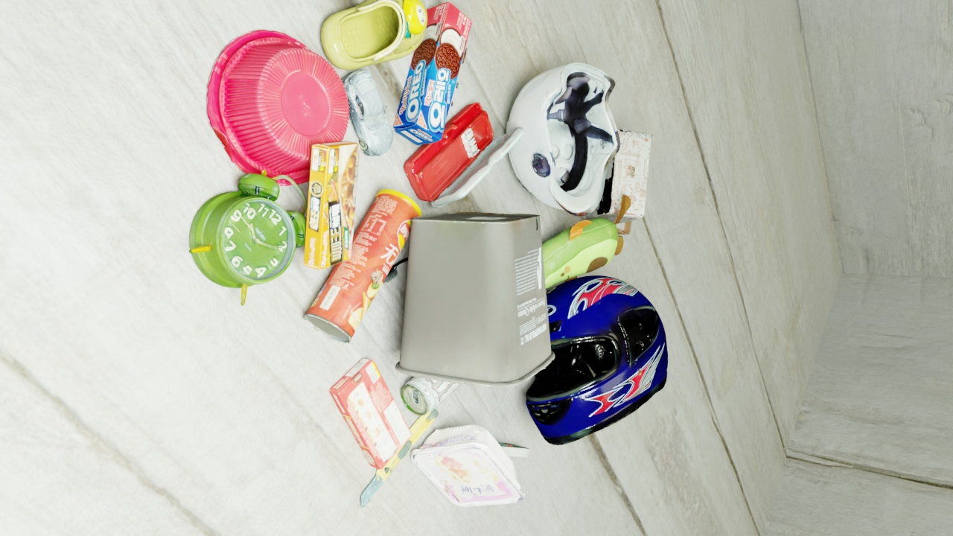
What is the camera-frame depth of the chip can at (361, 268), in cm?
93.9
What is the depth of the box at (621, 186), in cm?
144.2
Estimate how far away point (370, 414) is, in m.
0.98
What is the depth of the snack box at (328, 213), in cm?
85.3
